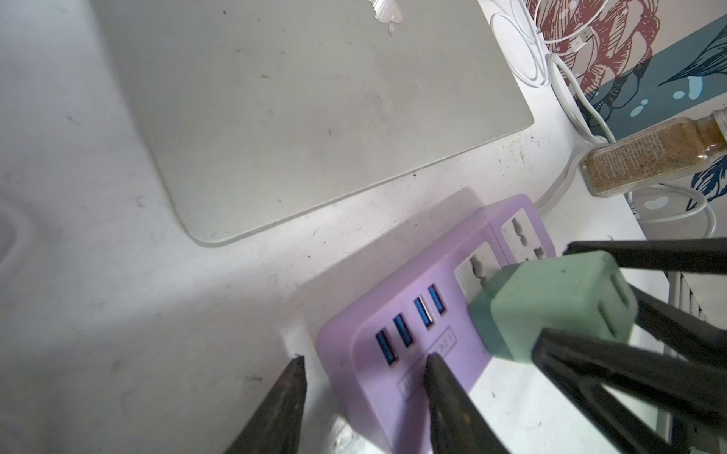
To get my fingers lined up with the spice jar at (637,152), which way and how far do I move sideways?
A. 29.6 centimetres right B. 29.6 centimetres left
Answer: A.
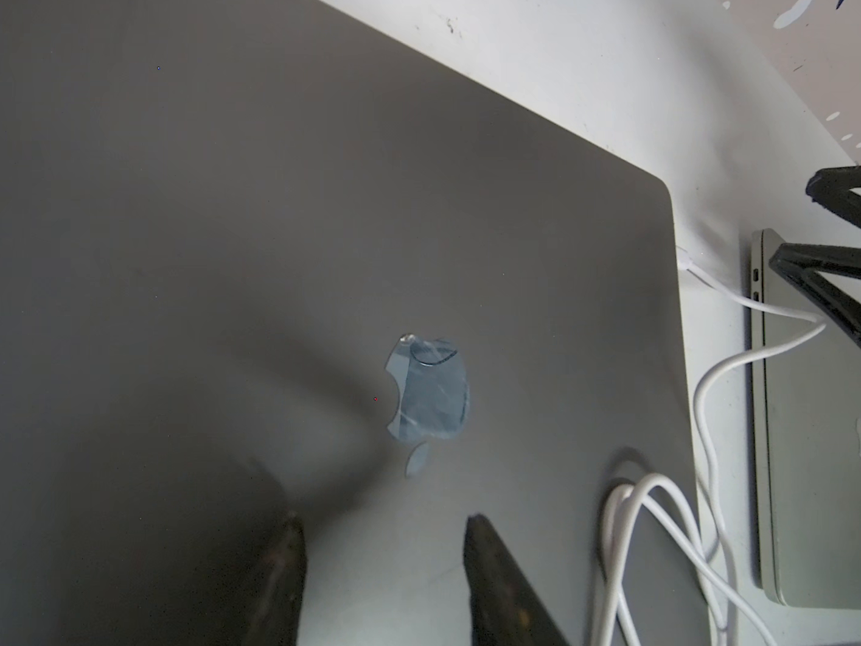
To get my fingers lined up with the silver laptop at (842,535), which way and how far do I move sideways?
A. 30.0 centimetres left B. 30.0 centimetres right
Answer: B.
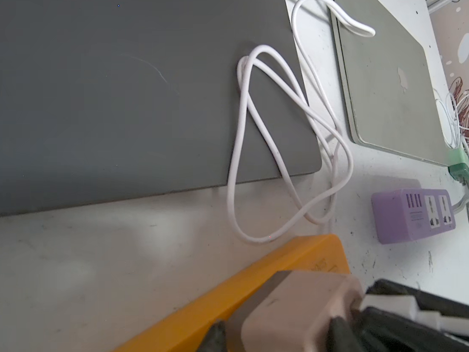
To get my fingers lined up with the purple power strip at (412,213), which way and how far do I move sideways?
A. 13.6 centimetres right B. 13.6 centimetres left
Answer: A.
